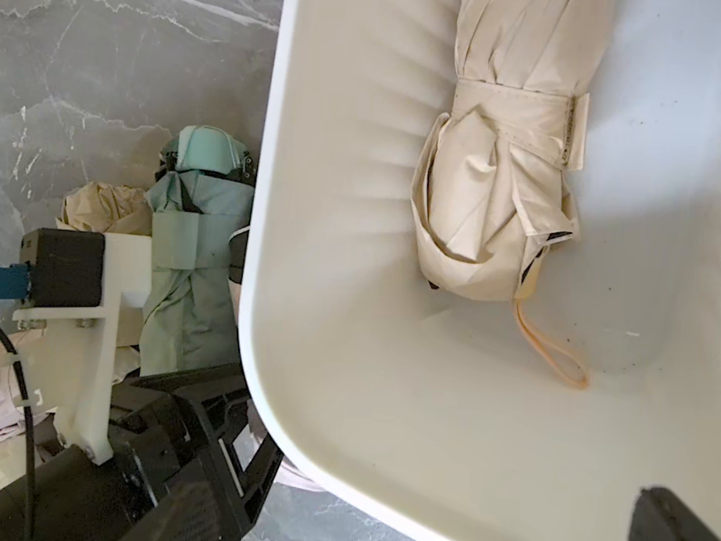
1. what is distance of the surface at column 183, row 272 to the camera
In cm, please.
33.0 cm.
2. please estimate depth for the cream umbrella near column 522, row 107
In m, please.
0.219 m.
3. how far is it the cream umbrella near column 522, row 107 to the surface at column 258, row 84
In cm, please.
20.9 cm.
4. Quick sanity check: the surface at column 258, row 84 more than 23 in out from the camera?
No.
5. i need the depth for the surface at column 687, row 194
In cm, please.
23.6 cm.
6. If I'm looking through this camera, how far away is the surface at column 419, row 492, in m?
0.177 m.
